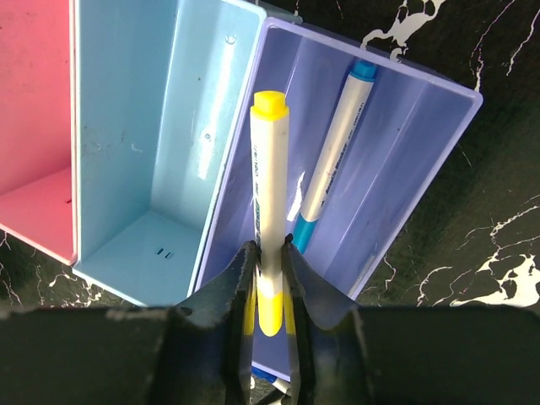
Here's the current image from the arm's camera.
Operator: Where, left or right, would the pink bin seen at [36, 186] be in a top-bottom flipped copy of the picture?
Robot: Left.
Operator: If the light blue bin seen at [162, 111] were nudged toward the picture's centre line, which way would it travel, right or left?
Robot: Right.
